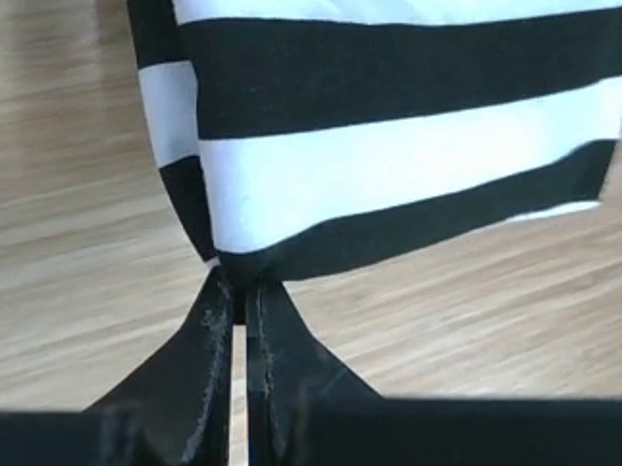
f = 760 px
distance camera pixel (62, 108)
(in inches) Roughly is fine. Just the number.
6

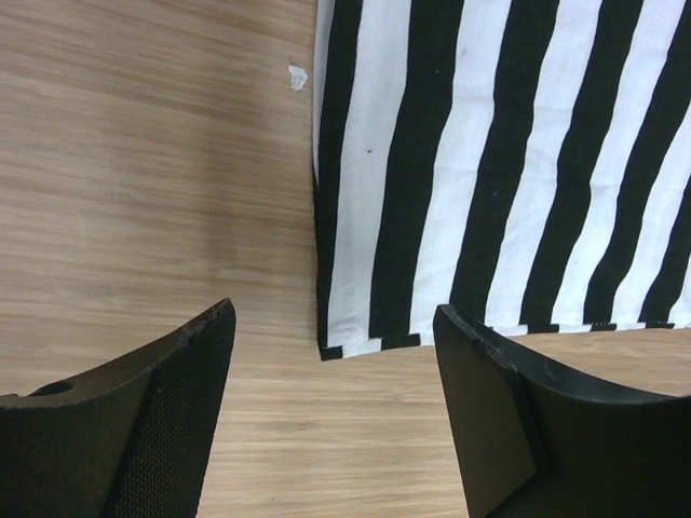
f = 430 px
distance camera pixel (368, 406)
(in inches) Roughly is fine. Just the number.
8

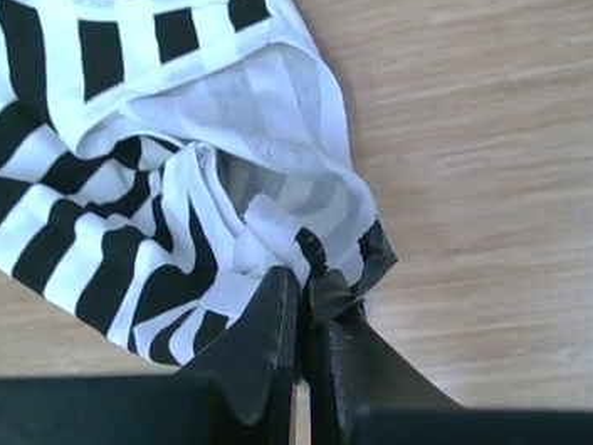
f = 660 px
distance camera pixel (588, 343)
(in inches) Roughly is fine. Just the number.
11

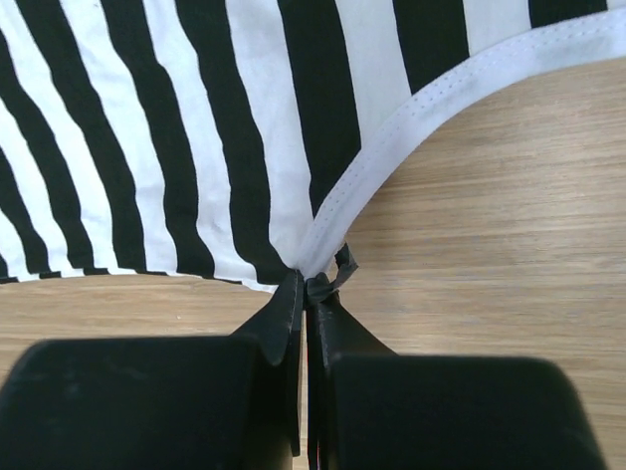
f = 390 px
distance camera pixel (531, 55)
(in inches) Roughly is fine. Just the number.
5

